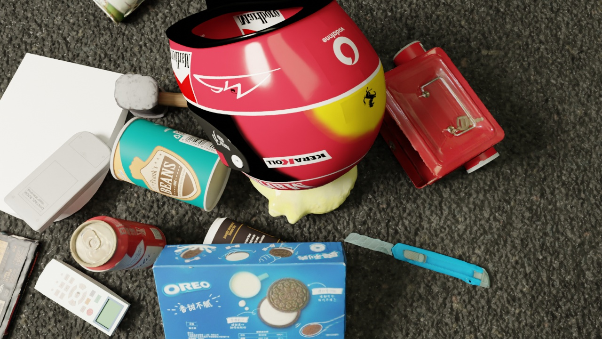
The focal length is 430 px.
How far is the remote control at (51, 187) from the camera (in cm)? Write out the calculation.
Opposite edges: (19, 217), (104, 142)
Physical size parallel to the image plane ≈ 16.4 cm
Size in the image = √((104 − 19)² + (217 − 142)²) = 113 px
Depth = focal length × physical size / size in the image = 430 × 16.4 / 113 = 62.4 cm
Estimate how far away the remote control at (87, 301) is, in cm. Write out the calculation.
Opposite edges: (42, 271), (121, 320)
Physical size parallel to the image plane ≈ 13.8 cm
Size in the image = √((121 − 42)² + (320 − 271)²) = 93 px
Depth = focal length × physical size / size in the image = 430 × 13.8 / 93 = 63.8 cm
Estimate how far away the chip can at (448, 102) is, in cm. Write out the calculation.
Opposite edges: (395, 54), (473, 158)
Physical size parallel to the image plane ≈ 20.2 cm
Size in the image = √((473 − 395)² + (158 − 54)²) = 130 px
Depth = focal length × physical size / size in the image = 430 × 20.2 / 130 = 66.8 cm
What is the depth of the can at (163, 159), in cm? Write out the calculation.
Opposite edges: (114, 143), (226, 182)
Physical size parallel to the image plane ≈ 17.6 cm
Size in the image = √((226 − 114)² + (182 − 143)²) = 119 px
Depth = focal length × physical size / size in the image = 430 × 17.6 / 119 = 63.6 cm
